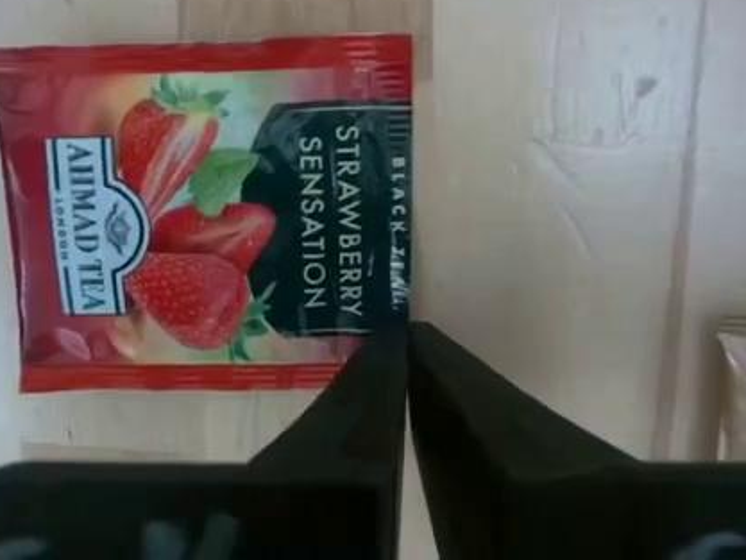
**open gripper how much for the red strawberry sachet?
(a) 0.06 m (b) 0.16 m (c) 0.10 m**
(a) 0.06 m

